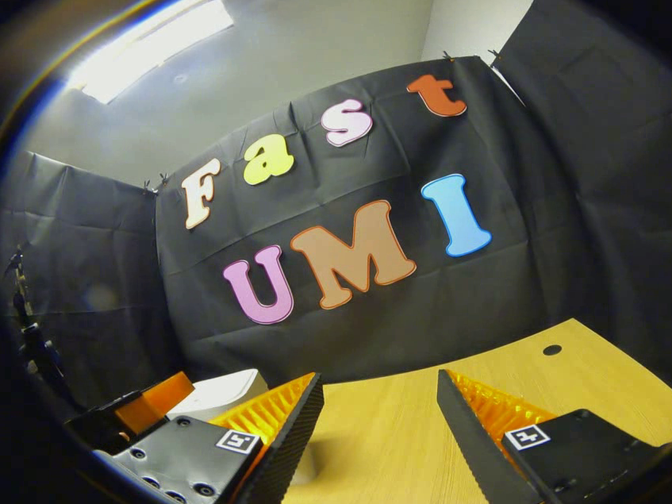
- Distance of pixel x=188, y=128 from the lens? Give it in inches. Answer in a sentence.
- Relative to the camera, pixel x=188, y=128 sits at a depth of 64.5 in.
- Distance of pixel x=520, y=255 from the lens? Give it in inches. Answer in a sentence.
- Relative to the camera, pixel x=520, y=255 sits at a depth of 28.9 in.
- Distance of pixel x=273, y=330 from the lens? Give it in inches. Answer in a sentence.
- Relative to the camera, pixel x=273, y=330 sits at a depth of 34.9 in.
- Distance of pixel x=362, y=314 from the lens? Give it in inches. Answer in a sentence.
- Relative to the camera, pixel x=362, y=314 sits at a depth of 33.9 in.
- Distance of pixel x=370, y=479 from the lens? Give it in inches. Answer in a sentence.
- Relative to the camera, pixel x=370, y=479 sits at a depth of 12.1 in.
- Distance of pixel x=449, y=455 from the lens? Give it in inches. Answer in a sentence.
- Relative to the camera, pixel x=449, y=455 sits at a depth of 12.2 in.
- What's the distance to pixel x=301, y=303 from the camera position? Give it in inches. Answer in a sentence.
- Looking through the camera, pixel x=301, y=303 is about 34.9 in away.
